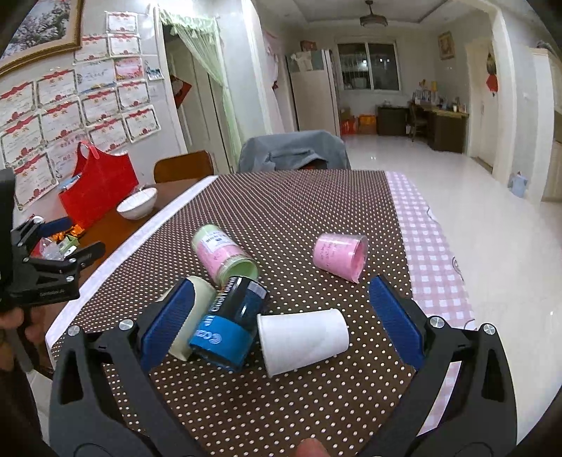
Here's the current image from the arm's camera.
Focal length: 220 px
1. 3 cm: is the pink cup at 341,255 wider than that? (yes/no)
yes
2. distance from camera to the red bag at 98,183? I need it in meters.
0.708 m
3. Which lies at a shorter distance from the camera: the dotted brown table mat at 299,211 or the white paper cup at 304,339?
the white paper cup
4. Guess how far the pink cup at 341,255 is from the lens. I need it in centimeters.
27.9 cm
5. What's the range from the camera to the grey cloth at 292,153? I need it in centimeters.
93.4 cm
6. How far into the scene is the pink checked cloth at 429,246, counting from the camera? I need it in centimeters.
32.1 cm
